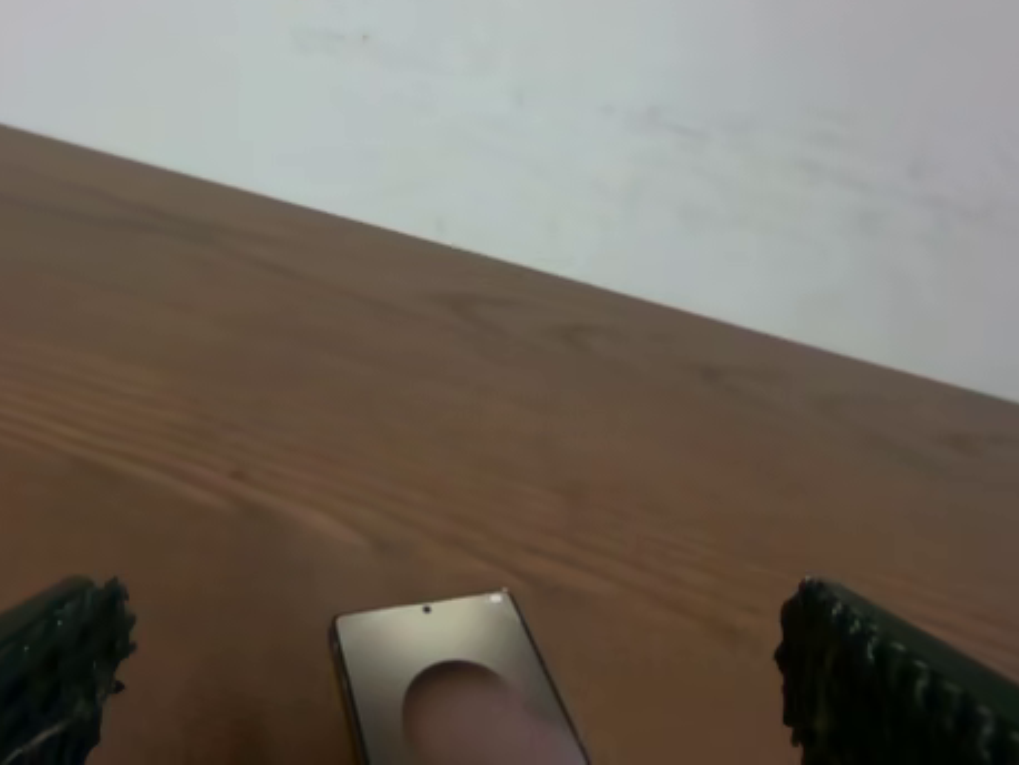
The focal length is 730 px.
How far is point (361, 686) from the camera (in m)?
0.255
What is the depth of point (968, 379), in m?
0.635
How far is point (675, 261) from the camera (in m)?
0.609
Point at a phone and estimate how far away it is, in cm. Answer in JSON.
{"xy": [452, 699], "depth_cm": 25.8}
